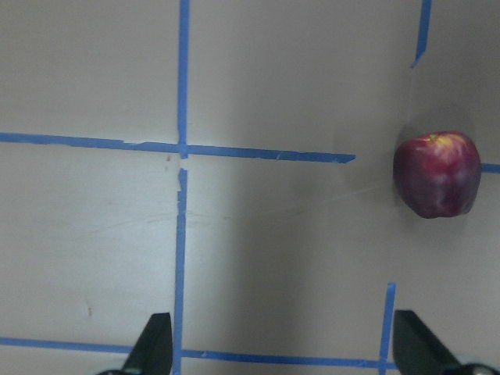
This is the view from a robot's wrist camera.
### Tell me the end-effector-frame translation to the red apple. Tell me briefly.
15.3 cm right, 5.7 cm up and 17.6 cm forward.

